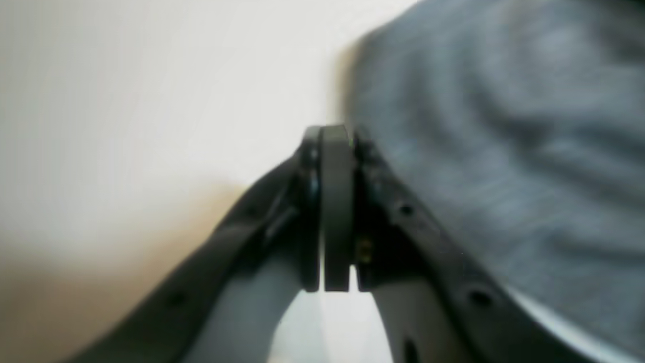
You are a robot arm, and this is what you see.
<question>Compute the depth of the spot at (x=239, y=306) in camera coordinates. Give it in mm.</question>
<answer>70 mm</answer>
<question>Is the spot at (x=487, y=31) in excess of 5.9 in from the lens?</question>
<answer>yes</answer>
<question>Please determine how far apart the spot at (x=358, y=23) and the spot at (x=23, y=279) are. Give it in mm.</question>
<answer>204 mm</answer>
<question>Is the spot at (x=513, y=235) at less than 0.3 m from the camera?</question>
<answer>yes</answer>
